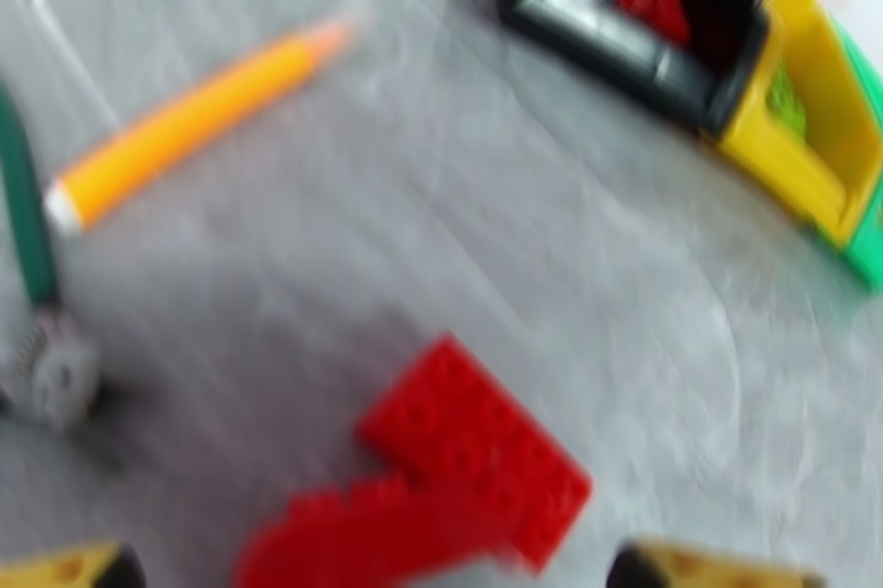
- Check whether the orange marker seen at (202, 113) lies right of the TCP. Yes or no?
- No
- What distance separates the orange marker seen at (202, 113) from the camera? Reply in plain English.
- Roughly 16.1 cm from the viewpoint.
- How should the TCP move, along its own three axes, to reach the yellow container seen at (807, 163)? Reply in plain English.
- Approximately 21.7 cm to the right, 4.1 cm up and 17.2 cm forward.
